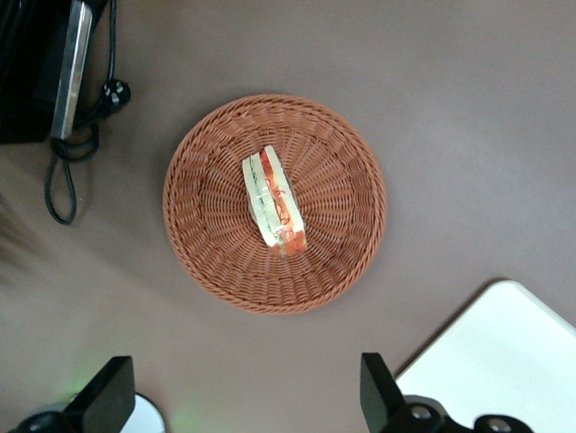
Input: At which pixel can you see the sandwich, and how far away, in cm?
Output: (272,200), 47.1 cm
Input: Locate any tray and estimate the distance from the camera (cm).
Output: (515,362), 59.0 cm
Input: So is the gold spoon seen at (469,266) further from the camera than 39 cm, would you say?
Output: Not in frame.
